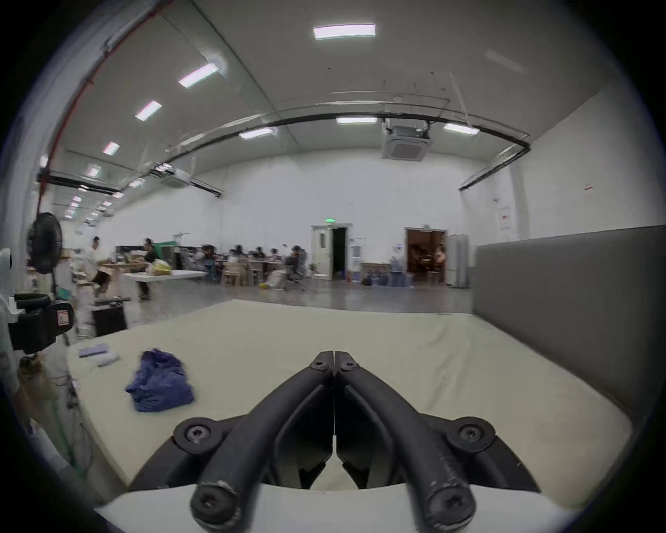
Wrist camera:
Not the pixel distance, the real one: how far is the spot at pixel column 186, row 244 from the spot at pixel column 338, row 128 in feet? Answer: 30 ft
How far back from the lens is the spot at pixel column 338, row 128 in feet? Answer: 19 ft
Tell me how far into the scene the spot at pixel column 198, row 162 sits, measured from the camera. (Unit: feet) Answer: 23 ft
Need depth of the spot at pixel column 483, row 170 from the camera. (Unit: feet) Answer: 19 ft
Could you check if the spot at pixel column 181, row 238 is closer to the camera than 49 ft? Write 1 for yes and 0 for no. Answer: 1
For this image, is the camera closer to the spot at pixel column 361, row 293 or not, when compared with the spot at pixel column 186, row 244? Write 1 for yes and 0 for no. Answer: 1
